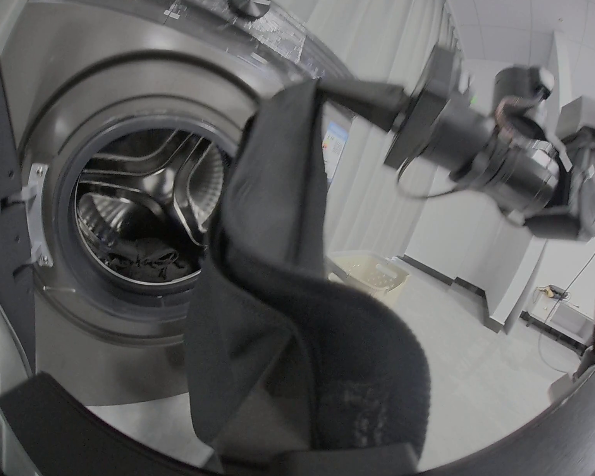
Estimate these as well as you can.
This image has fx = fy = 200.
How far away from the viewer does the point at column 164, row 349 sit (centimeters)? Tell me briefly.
The estimated depth of the point at column 164, row 349 from the camera is 33.2 centimetres.
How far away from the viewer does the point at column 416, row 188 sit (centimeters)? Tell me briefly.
The estimated depth of the point at column 416, row 188 from the camera is 178.3 centimetres.
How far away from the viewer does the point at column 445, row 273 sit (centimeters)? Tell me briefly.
The estimated depth of the point at column 445, row 273 from the camera is 199.0 centimetres.
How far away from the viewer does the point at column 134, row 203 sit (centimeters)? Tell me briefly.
The estimated depth of the point at column 134, row 203 from the camera is 43.1 centimetres.
